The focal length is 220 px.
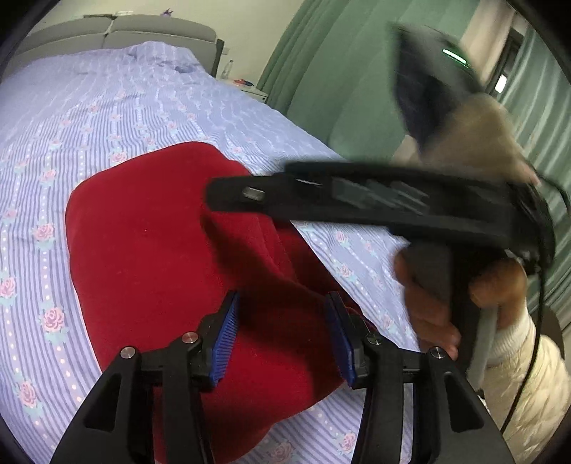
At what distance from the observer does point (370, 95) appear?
40.49 inches

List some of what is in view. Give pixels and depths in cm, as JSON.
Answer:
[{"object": "red garment", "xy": [150, 257], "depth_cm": 12.5}]

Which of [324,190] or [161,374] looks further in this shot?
[324,190]

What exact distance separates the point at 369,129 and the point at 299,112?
1.923 feet

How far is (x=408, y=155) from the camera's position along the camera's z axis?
982mm

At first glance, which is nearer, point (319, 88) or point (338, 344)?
point (338, 344)

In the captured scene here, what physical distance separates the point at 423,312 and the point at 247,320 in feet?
0.37

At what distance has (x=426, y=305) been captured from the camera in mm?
118

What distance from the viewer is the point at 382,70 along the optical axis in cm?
91.2

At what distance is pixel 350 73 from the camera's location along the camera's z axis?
1.06 meters

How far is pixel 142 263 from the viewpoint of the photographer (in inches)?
4.74

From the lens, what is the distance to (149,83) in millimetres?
434

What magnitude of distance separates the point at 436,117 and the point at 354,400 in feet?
0.75

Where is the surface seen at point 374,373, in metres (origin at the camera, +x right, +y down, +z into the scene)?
(0.031, 0.043, 0.060)

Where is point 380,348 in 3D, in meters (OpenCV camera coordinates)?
(0.036, 0.039, 0.069)

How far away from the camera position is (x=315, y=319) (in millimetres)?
120

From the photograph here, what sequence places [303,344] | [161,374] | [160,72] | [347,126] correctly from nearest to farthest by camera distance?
[161,374] < [303,344] < [160,72] < [347,126]

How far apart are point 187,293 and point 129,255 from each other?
5.0 cm
